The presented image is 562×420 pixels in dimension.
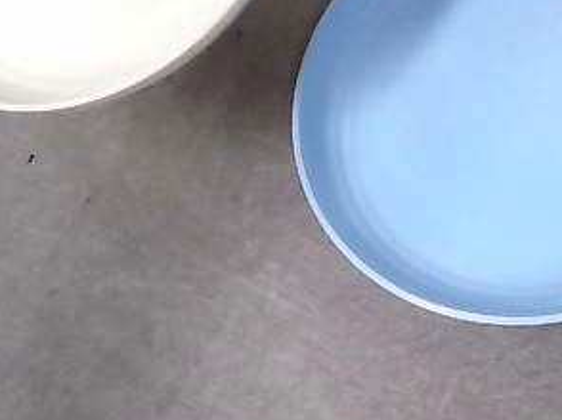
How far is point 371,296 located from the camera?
369 mm

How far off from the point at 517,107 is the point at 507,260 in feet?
0.23

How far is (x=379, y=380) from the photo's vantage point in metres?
0.35

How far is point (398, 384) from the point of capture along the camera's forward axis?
0.35 meters

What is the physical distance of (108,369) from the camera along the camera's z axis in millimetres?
399

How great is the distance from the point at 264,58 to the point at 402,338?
0.16 meters

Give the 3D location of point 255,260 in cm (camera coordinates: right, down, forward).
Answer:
(-1.2, 2.3, 39.4)

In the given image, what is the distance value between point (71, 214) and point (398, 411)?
0.627 ft

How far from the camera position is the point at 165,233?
0.41 metres

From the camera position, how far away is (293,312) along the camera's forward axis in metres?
0.38

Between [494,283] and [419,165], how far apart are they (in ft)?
0.21

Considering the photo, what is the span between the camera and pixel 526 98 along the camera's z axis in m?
0.37

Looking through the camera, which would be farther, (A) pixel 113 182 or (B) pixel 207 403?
(A) pixel 113 182

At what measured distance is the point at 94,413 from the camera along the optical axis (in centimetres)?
39.3

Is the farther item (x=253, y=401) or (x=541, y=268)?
(x=253, y=401)

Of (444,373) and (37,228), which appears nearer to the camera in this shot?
(444,373)

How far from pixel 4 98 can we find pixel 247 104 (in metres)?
0.11

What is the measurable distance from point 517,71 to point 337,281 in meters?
0.12

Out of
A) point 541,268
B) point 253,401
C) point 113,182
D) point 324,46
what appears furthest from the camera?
point 113,182

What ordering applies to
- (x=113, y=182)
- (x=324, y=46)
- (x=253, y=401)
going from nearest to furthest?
(x=253, y=401) < (x=324, y=46) < (x=113, y=182)

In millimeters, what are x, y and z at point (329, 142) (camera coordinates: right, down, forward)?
(22, -30, 387)

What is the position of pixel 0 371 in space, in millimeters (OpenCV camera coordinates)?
(-130, 76, 417)

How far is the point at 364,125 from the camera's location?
0.39 metres
